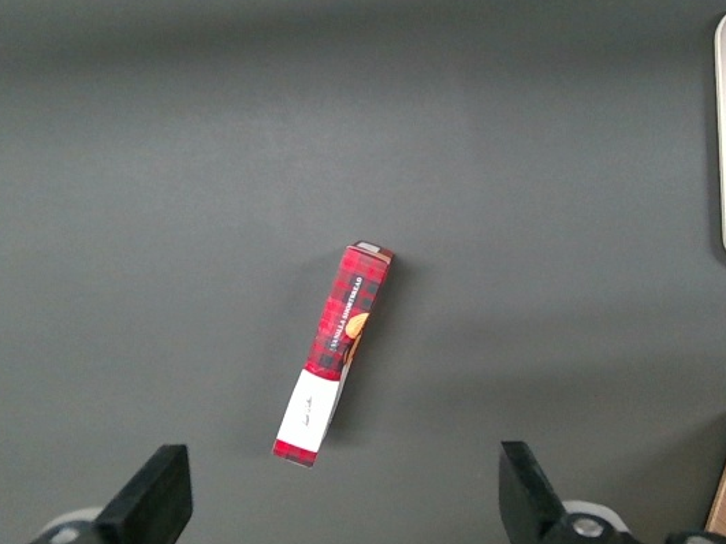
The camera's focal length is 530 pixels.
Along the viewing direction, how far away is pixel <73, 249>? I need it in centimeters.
Somewhere near 58.1 cm.
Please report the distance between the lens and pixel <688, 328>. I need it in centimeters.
That's 54.3 cm.
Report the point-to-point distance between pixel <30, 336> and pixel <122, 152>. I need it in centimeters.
23.0 cm
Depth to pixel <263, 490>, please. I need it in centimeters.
Roughly 59.4 cm.
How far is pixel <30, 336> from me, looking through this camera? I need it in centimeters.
59.4 cm from the camera.
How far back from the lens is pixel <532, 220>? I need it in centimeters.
Looks like 54.2 cm.
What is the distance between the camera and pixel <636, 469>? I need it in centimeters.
About 56.3 cm from the camera.
